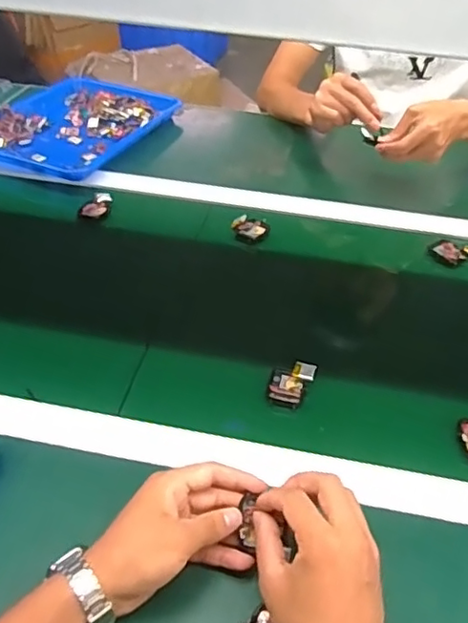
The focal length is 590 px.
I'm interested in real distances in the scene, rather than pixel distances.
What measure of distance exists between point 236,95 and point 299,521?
2.15 m

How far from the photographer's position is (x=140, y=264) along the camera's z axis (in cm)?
84.9

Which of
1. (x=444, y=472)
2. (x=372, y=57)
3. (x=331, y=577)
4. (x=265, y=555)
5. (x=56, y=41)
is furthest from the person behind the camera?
(x=56, y=41)

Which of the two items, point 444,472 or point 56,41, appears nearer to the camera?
point 444,472

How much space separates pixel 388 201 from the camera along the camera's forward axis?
42.66 inches

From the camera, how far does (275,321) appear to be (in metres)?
0.90

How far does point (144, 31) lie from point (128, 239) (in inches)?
78.30

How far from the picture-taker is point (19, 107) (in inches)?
40.40

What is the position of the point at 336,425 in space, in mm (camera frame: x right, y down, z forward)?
(101, 109, 574)

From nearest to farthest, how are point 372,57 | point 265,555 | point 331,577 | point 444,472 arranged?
point 331,577 → point 265,555 → point 444,472 → point 372,57

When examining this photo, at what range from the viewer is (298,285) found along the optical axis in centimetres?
88.5

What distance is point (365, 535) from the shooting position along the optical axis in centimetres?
39.5

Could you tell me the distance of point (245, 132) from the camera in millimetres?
1016

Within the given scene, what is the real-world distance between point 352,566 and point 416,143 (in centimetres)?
58.6

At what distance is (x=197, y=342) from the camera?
89.6 cm

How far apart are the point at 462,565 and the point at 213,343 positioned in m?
0.50

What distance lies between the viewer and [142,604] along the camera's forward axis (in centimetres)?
44.0

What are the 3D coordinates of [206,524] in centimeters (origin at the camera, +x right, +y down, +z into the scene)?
(-1.8, 15.4, 44.0)

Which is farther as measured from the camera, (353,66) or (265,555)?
(353,66)

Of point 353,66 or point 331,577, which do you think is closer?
point 331,577

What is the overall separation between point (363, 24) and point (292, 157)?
2.138 feet

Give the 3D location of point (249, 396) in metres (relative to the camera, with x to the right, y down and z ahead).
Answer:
(0.018, 0.082, 0.588)

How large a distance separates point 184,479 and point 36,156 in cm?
61.5
